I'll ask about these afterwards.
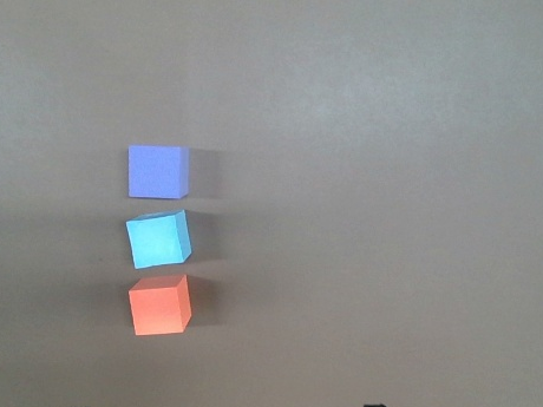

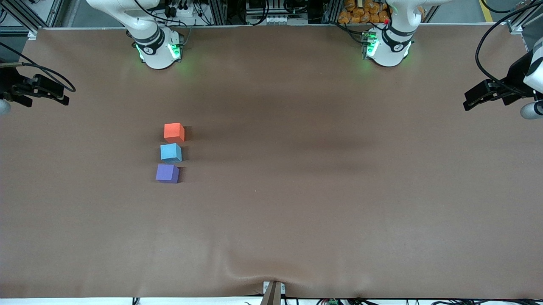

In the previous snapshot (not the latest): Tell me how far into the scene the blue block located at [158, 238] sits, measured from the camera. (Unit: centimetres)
Approx. 55.1 cm

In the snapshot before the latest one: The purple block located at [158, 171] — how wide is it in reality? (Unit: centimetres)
Approx. 7.2 cm

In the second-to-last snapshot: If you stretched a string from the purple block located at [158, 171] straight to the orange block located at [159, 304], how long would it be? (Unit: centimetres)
Approx. 16.6 cm

